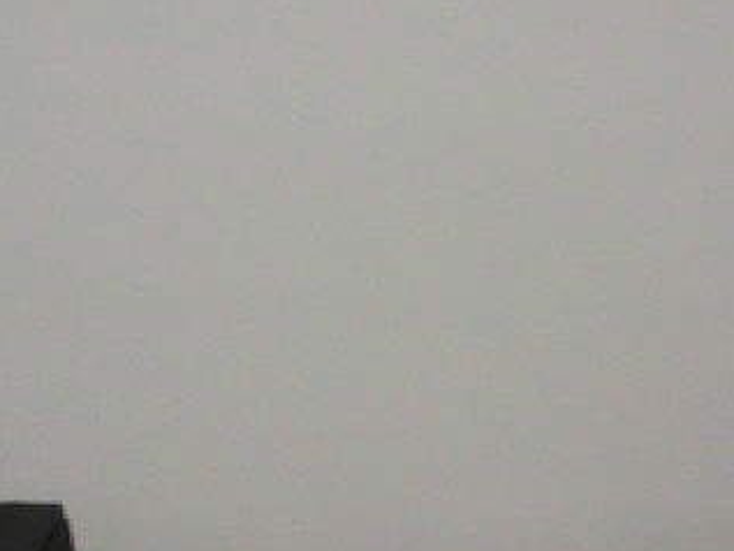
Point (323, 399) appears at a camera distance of 80 centimeters.
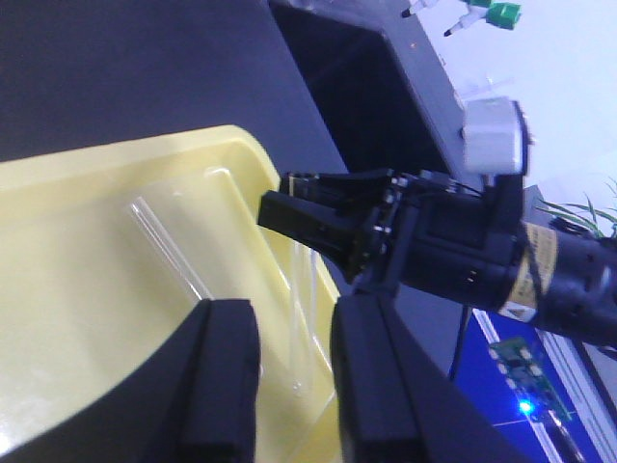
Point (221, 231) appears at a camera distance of 39 centimeters.
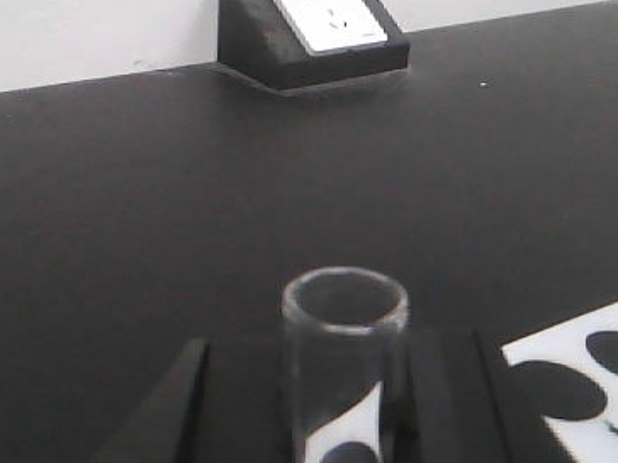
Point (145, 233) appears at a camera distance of 46 centimeters.
